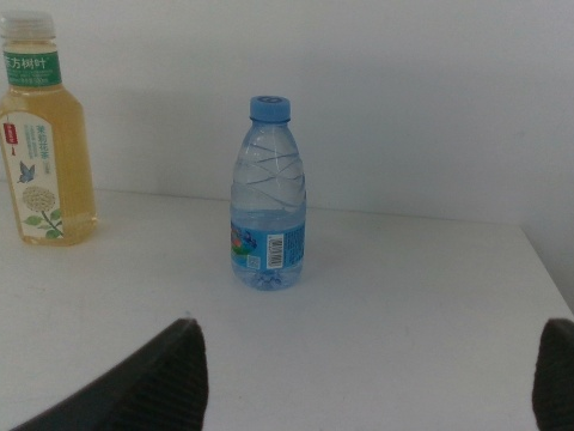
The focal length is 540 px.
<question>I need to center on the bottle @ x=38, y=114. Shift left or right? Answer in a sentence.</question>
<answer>The bottle @ x=38, y=114 lies to the gripper's left.</answer>
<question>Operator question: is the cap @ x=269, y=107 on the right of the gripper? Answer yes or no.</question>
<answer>no</answer>
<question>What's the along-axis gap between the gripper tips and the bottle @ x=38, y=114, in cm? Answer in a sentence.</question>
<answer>For the fingertips to be even with the bottle @ x=38, y=114, the arm must advance 36.0 centimeters.</answer>
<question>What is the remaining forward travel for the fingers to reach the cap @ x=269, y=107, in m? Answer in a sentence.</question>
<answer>The approach depth from the fingertips to the cap @ x=269, y=107 is about 0.326 meters.</answer>
